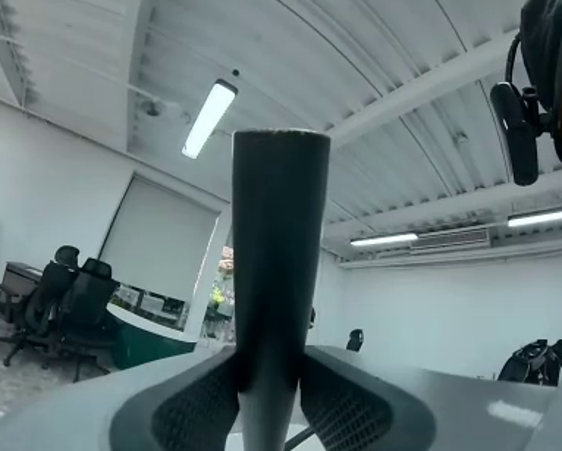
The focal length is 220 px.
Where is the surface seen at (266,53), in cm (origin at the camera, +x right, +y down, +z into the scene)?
(-8.7, -126.9, 140.9)

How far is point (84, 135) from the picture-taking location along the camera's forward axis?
2.331 meters

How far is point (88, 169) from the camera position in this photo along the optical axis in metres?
2.431

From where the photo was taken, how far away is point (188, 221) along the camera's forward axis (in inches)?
131.69

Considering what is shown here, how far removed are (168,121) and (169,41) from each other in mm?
1017

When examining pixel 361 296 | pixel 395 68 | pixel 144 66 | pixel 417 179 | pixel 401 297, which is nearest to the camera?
pixel 395 68

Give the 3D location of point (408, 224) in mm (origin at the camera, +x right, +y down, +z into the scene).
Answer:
(2020, -40, 3273)

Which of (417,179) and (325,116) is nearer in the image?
(325,116)

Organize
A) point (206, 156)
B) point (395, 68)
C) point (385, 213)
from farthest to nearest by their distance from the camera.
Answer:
1. point (385, 213)
2. point (206, 156)
3. point (395, 68)

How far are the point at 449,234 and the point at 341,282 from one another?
2580mm

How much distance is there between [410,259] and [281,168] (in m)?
4.268

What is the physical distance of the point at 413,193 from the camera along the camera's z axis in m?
2.574

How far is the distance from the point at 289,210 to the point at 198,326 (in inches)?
138.32

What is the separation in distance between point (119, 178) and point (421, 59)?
3.655 metres

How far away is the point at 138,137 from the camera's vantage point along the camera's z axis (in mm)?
2571

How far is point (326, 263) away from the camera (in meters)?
4.706

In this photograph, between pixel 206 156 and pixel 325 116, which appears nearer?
pixel 325 116

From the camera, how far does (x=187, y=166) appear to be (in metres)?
3.077

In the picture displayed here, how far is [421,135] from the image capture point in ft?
5.803

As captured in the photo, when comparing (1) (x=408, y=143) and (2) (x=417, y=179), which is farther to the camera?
(2) (x=417, y=179)

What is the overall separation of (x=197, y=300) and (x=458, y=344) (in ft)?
13.558

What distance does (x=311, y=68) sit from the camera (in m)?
1.467

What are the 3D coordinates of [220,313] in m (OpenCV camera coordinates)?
(-0.983, 1.455, 3.378)
